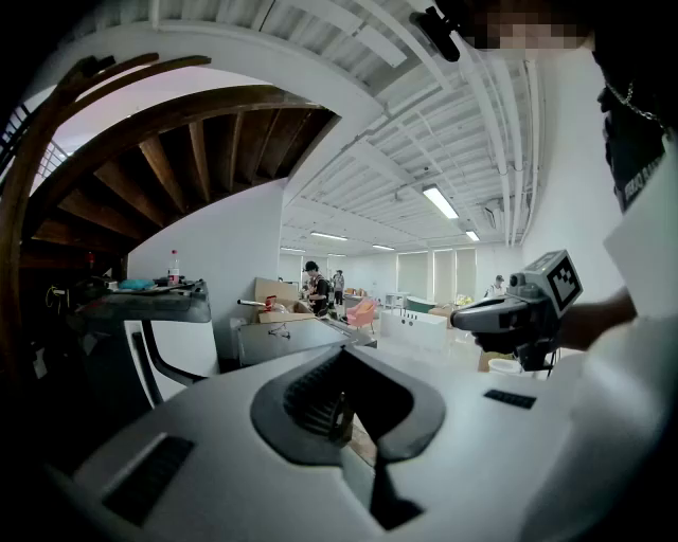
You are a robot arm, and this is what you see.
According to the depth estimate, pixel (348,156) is 1.70 meters from the camera.
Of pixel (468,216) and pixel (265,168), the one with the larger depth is pixel (468,216).
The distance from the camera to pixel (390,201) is 2.85 meters.
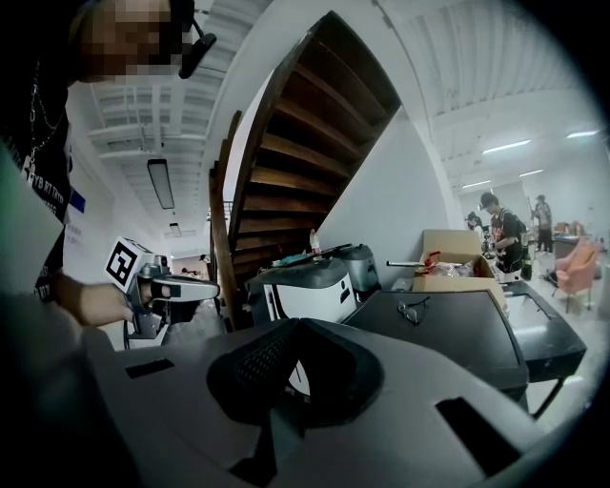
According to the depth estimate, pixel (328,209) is 1.94 meters from the camera.
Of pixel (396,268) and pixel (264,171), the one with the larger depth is pixel (396,268).
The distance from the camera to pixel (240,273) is 1.89 meters.
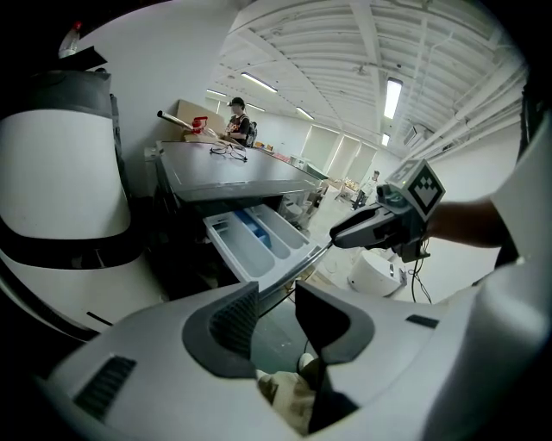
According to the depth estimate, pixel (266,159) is 0.60 meters from the camera.
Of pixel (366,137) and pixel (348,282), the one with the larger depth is pixel (366,137).
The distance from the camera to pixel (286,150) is 5.95 meters.
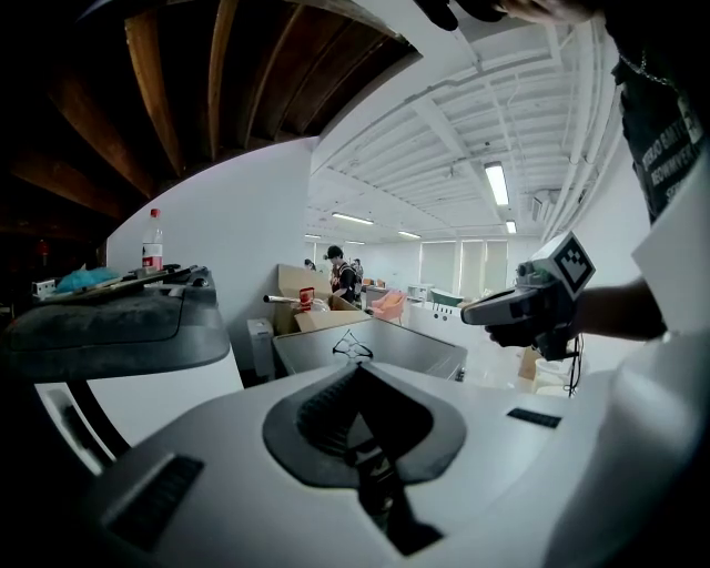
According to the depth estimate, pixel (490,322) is 0.18 meters from the camera.
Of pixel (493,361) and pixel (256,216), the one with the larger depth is pixel (493,361).
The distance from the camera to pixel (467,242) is 5.30 meters.
